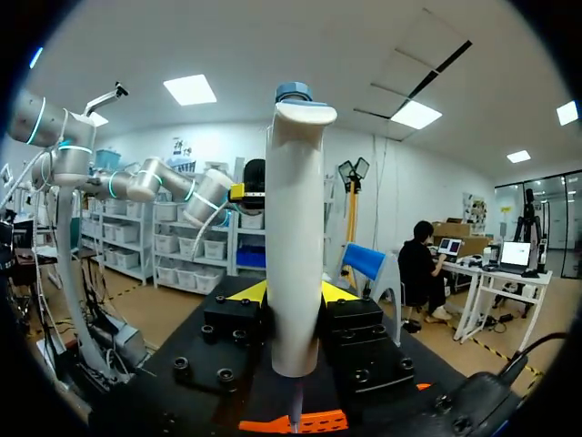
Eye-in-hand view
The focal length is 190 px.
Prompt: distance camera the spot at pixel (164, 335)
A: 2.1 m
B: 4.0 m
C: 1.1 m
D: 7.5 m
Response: C

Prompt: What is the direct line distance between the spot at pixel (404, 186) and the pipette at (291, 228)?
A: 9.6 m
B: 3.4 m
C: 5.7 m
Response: B

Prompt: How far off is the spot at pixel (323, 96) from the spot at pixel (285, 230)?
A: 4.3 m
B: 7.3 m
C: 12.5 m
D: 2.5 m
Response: D

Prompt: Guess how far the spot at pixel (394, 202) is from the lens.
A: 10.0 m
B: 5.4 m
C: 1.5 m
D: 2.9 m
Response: D

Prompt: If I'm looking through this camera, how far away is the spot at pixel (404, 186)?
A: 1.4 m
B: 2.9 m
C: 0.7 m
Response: B

